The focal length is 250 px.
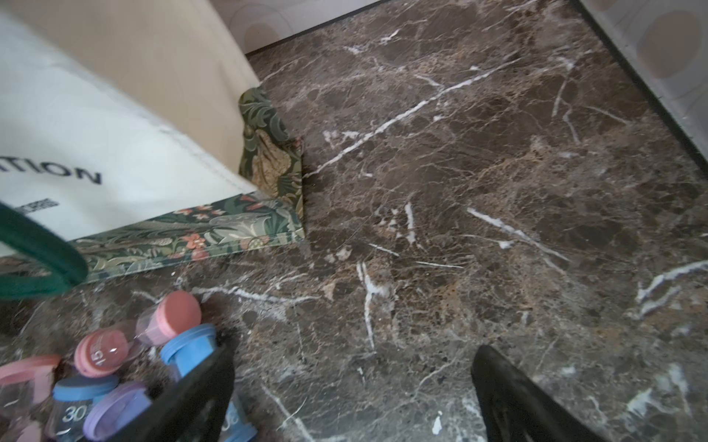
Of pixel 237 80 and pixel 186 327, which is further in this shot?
pixel 186 327

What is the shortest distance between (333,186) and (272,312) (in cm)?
13.5

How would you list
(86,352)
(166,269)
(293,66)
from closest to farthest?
(86,352) → (166,269) → (293,66)

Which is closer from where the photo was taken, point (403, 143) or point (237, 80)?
point (237, 80)

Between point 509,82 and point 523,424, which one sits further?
point 509,82

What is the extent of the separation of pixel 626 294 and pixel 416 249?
6.16 inches

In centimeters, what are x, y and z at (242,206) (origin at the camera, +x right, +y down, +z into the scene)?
(-9.1, -1.0, 20.6)

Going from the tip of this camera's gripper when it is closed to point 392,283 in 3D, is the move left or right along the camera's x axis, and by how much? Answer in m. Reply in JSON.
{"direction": "right", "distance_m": 0.036}

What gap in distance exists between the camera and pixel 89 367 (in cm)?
22.8

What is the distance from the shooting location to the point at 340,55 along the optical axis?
0.333m

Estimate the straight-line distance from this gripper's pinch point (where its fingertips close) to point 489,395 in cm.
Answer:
4.8

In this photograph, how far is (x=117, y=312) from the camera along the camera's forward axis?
0.931 ft

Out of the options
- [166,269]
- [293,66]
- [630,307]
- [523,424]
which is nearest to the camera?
[523,424]

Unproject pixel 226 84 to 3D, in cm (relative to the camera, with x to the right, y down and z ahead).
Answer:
(-10.0, -10.0, 19.6)

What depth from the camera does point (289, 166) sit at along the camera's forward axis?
0.904 ft

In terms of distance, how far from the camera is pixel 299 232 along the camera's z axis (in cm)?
25.7

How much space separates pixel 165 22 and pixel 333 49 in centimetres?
24.2

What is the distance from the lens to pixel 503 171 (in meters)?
0.236

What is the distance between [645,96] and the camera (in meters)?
0.229

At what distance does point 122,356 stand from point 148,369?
0.095 ft

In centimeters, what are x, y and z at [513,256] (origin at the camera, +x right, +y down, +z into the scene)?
(13.8, 2.9, 21.2)

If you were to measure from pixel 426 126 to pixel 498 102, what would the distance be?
7.6 centimetres

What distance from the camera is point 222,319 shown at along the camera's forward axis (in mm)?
252

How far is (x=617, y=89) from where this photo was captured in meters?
0.236

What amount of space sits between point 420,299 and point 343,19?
37.7 cm

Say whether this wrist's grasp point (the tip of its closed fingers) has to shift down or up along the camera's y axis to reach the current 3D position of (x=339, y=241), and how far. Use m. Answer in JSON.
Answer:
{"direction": "up", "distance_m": 0.030}

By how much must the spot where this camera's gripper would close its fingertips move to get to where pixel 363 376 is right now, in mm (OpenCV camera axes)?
(9, 73, 114)
